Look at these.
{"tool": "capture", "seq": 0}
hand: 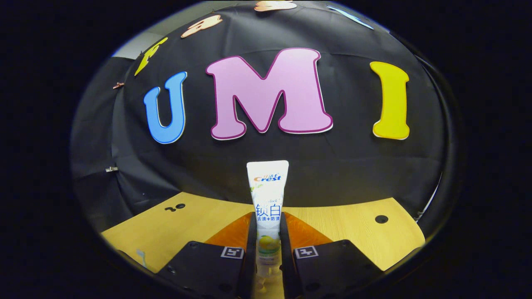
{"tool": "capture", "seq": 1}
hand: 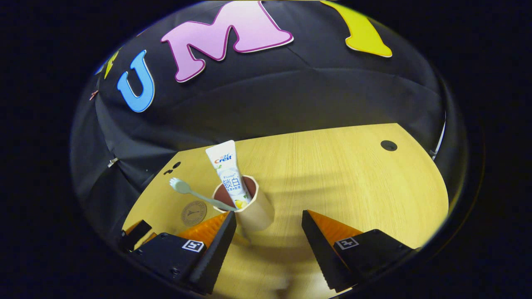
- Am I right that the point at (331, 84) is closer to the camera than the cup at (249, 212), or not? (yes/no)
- no
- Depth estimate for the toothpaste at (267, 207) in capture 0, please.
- around 12.4 cm
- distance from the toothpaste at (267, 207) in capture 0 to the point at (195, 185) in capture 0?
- around 56.6 cm
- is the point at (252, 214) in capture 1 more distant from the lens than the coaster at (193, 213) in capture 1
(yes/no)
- no
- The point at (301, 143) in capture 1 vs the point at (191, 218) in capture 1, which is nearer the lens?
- the point at (191, 218) in capture 1
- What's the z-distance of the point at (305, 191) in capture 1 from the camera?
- around 24.3 cm
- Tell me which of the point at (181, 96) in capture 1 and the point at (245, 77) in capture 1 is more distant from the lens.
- the point at (181, 96) in capture 1
